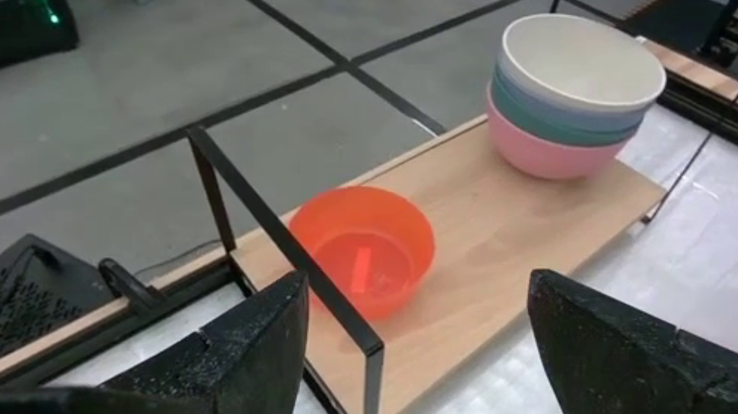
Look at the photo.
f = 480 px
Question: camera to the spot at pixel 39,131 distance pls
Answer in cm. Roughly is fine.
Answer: 184cm

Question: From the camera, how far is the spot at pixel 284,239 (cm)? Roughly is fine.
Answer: 27cm

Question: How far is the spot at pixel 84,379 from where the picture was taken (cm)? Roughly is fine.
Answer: 39cm

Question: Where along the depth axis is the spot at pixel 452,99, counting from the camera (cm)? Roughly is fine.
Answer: 210cm

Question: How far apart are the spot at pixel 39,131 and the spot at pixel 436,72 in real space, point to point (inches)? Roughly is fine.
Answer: 65in

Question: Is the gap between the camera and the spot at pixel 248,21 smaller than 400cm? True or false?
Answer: true

